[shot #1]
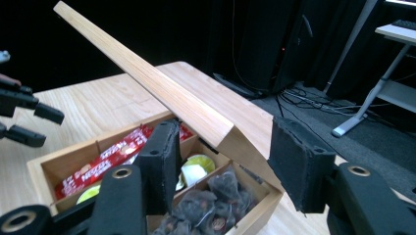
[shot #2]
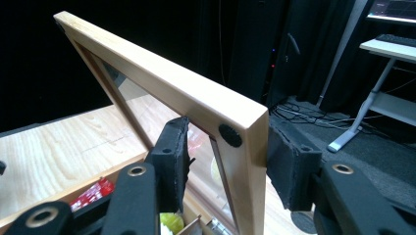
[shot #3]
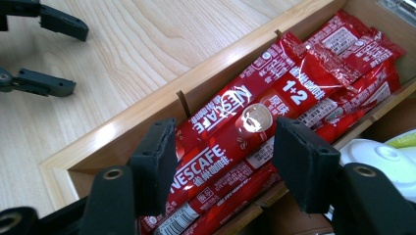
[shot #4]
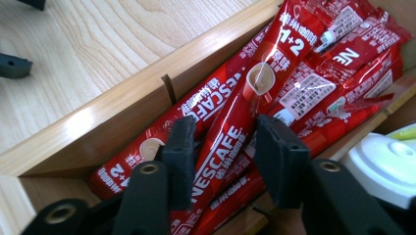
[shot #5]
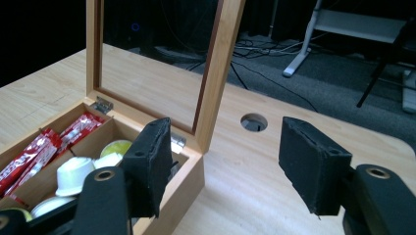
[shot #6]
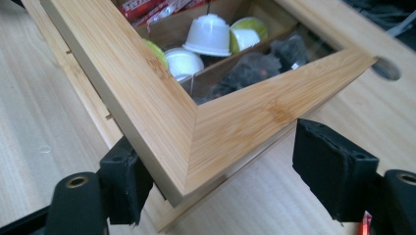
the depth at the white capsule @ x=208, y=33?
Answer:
0.20 m
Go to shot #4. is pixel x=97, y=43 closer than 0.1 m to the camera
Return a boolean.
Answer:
false
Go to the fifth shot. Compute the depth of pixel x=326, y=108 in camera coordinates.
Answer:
1.36 m
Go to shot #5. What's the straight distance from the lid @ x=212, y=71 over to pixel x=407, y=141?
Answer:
1.45 m
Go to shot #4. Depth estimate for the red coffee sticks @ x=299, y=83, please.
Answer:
0.10 m
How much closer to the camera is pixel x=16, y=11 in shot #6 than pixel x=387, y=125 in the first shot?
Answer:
1.46 m
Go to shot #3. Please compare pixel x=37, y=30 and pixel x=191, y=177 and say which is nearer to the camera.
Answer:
pixel x=191, y=177
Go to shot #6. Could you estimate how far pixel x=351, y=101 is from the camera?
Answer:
0.28 m
